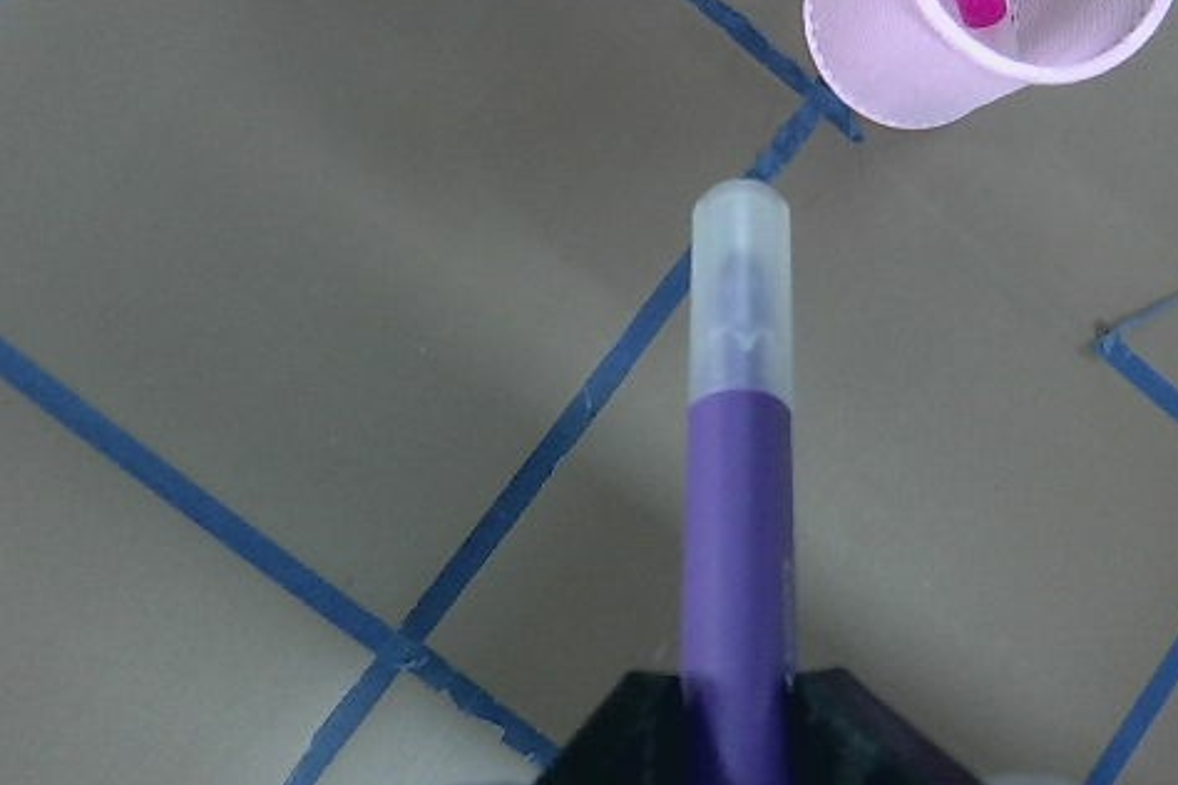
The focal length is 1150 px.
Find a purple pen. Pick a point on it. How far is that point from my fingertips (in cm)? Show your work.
Where the fingertips would meet: pixel (732, 725), depth ≈ 16.0 cm
Purple pen: pixel (739, 654), depth ≈ 15.6 cm
Forward = object depth - fingertip depth = 15.6 - 16.0 = -0.4 cm
Right of the fingertips ≈ 0.1 cm
Down from the fingertips ≈ -1.1 cm
Straight-line distance = √(forward² + right² + down²) = √((-0.4)² + 0.1² + (-1.1)²) = 1.2 cm
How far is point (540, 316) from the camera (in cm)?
40.1
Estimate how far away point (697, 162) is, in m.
0.412
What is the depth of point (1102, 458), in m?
0.435
